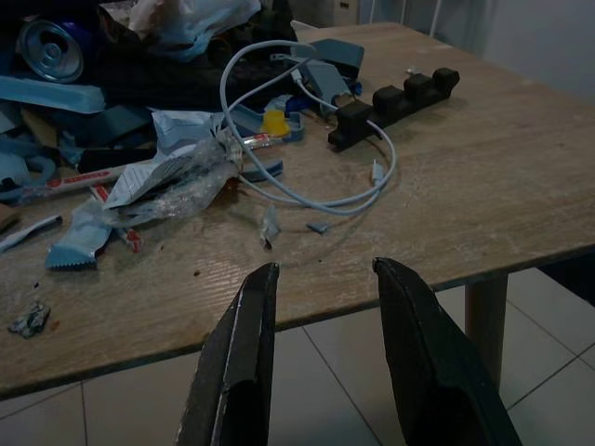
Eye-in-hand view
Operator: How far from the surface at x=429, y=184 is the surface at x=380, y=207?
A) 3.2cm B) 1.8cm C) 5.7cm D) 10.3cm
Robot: C)
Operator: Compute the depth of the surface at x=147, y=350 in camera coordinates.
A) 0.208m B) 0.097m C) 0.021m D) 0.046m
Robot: A)
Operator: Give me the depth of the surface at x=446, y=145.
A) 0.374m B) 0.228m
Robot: A)
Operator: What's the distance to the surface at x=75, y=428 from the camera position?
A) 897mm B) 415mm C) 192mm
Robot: A)
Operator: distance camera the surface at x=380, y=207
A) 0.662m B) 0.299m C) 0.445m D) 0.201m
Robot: B)
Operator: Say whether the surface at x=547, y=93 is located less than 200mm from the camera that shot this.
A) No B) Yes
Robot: A)
